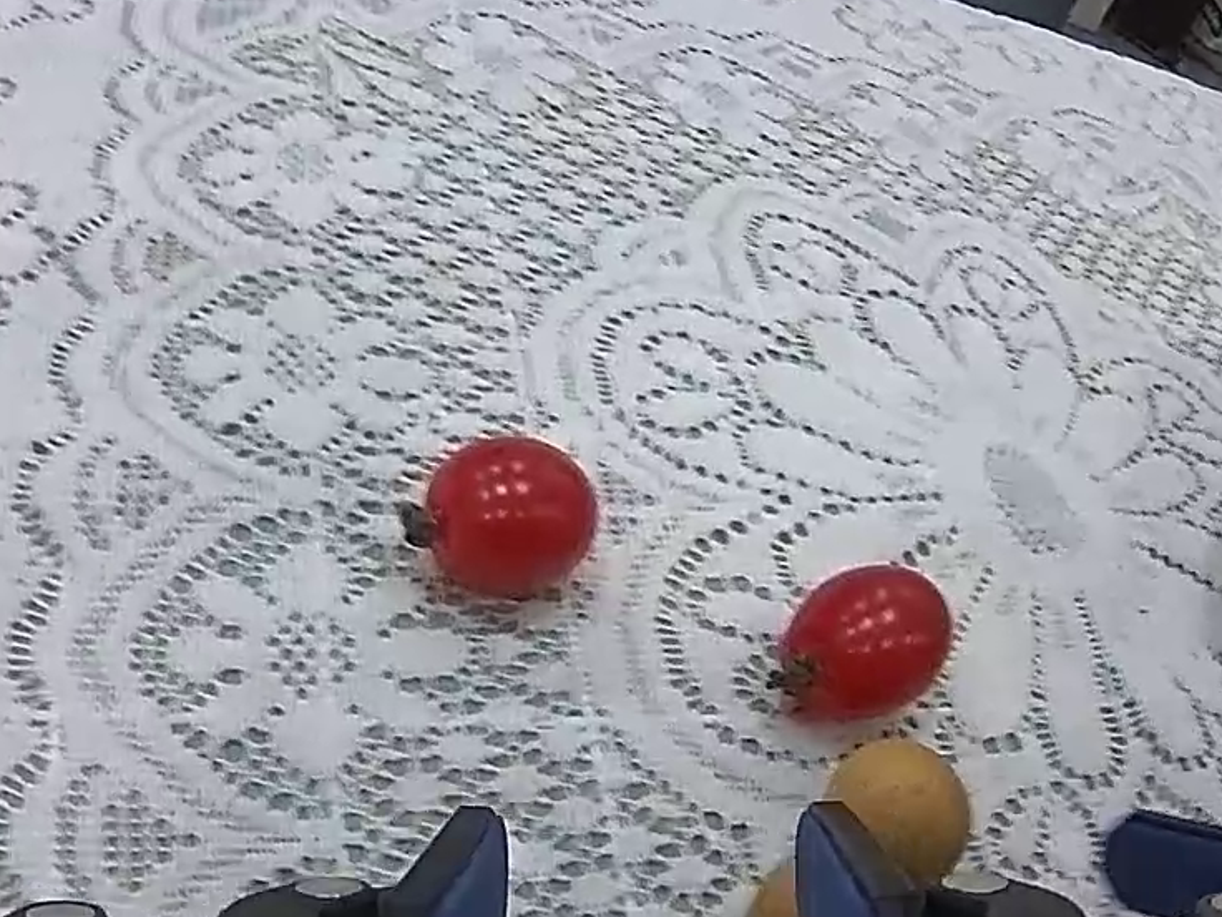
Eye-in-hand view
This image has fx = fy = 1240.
What's the minimum gripper opening that fits around the oval red cherry tomato at pixel (503,514)?
[A] 3.1cm
[B] 1.4cm
Answer:
A
